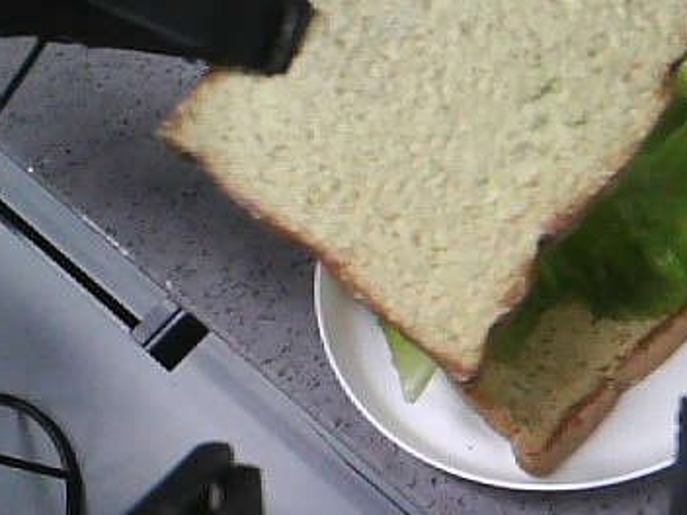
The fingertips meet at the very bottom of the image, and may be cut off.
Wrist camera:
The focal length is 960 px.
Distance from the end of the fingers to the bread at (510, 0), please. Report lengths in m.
~0.171 metres
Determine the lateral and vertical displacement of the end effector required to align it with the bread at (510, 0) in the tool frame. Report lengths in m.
0.014 metres right; 0.041 metres up
